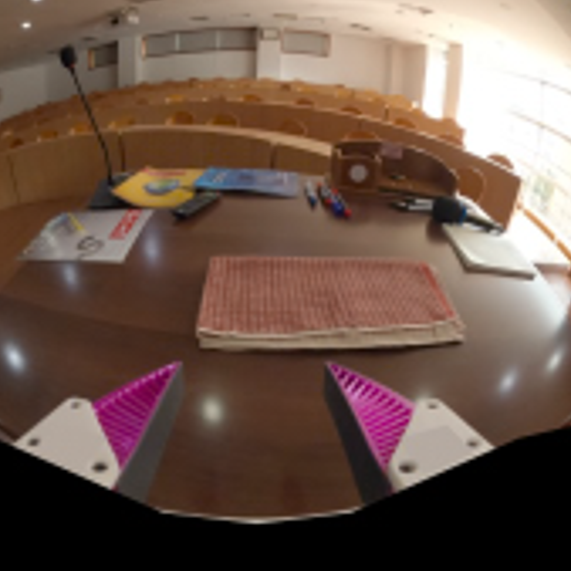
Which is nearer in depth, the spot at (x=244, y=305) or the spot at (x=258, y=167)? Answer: In the comparison between the spot at (x=244, y=305) and the spot at (x=258, y=167), the closer to the camera is the spot at (x=244, y=305).
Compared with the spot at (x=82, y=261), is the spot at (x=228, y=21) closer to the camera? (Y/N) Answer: N
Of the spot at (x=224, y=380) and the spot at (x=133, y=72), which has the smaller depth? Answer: In the comparison between the spot at (x=224, y=380) and the spot at (x=133, y=72), the closer to the camera is the spot at (x=224, y=380).
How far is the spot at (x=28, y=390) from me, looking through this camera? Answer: The z-distance from the camera to the spot at (x=28, y=390) is 0.239 meters.
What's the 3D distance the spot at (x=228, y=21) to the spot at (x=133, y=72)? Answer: Between the spot at (x=228, y=21) and the spot at (x=133, y=72), the distance is 2.683 meters.
